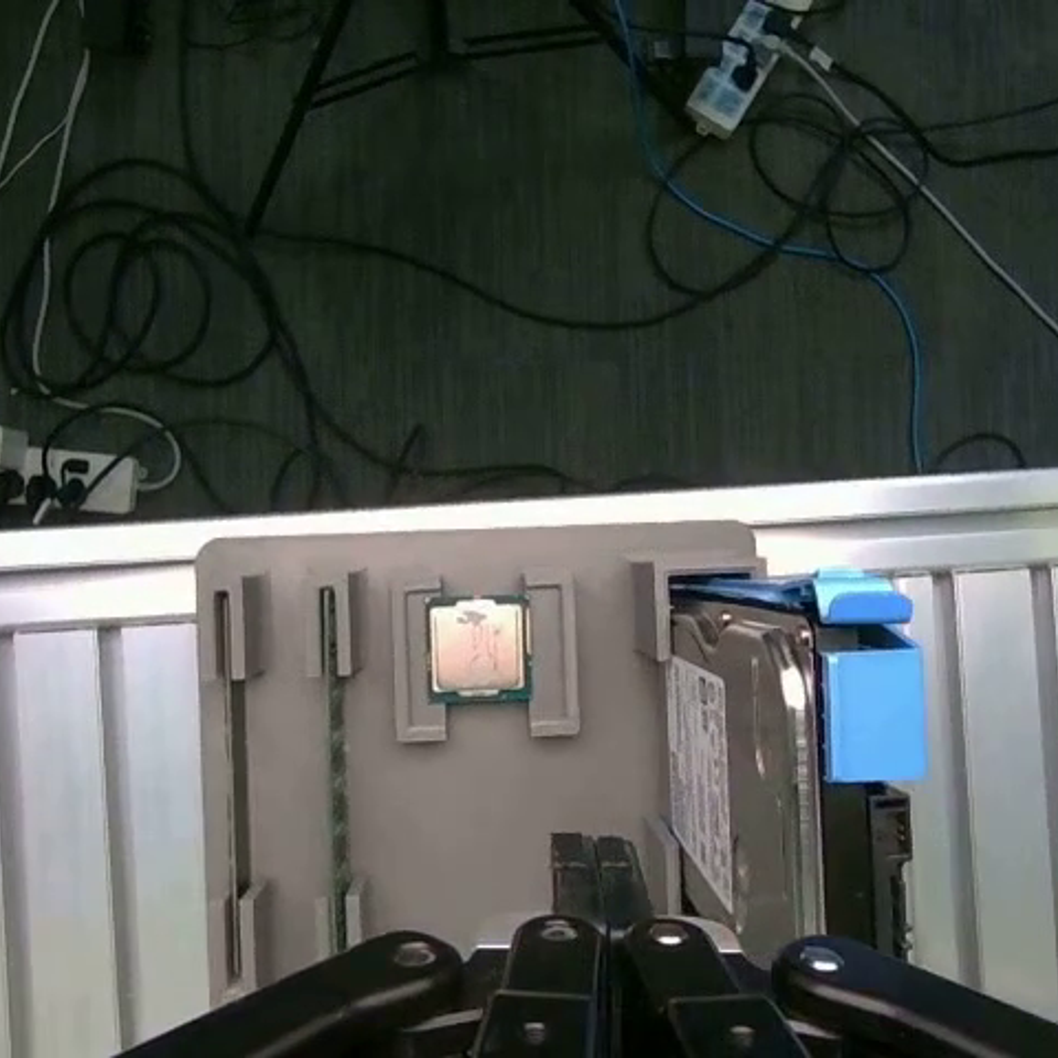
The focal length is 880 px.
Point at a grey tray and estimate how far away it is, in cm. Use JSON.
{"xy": [483, 849], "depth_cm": 31.8}
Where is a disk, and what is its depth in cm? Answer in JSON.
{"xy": [726, 752], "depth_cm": 22.7}
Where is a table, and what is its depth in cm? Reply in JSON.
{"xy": [1, 770], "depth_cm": 31.9}
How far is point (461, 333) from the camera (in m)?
1.139
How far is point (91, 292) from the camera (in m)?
1.133
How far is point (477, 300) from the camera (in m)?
1.140
